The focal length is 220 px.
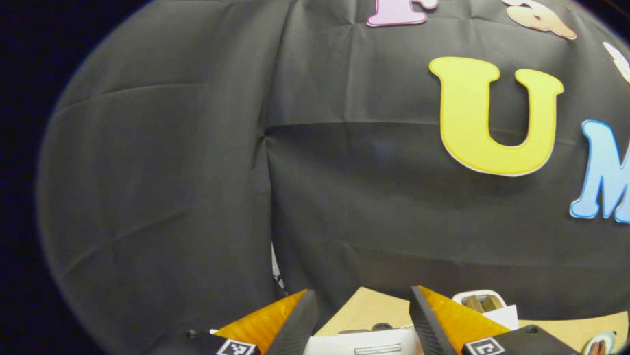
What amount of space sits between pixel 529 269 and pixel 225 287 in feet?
3.072

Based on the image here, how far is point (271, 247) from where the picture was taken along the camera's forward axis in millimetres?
746

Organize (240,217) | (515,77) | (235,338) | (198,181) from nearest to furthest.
(235,338), (515,77), (198,181), (240,217)

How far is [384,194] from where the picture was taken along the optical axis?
1.724 feet

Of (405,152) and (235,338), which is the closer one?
(235,338)

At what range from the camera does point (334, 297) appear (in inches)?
27.11

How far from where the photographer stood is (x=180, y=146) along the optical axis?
51.6cm

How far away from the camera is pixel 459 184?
0.425 meters

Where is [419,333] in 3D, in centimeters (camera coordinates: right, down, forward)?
(5.6, 10.4, 8.7)

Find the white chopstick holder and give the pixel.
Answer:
[485, 303]

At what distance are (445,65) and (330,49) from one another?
33.5cm

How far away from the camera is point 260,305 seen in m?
0.685

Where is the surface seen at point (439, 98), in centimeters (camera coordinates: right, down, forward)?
(27.3, -22.0, 42.0)

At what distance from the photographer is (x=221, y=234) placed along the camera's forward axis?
0.610 meters

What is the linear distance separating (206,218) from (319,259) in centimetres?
39.2

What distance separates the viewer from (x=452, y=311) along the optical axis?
8.1 cm

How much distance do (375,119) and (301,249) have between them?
51.7 centimetres

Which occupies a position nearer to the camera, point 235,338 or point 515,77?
point 235,338
